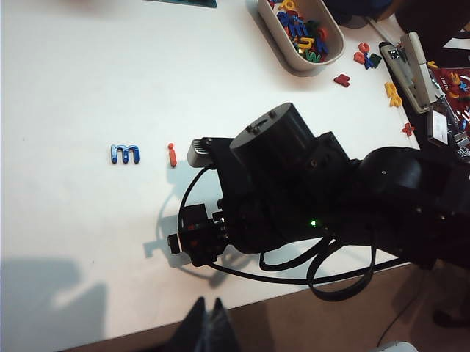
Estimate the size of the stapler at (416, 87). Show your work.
Physical span ≈ 14.9 cm
Edges: (400, 45), (426, 111)
Apparent span = √((426 − 400)² + (111 − 45)²) = 71 px
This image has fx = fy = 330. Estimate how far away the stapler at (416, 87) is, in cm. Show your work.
Distance = focal length × physical span / apparent span = 330 × 14.9 / 71 = 69.3 cm
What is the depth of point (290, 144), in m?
0.233
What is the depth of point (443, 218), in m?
0.193
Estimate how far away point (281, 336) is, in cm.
120.5
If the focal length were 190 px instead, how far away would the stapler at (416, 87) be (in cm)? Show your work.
Distance = focal length × physical span / apparent span = 190 × 14.9 / 71 = 39.9 cm
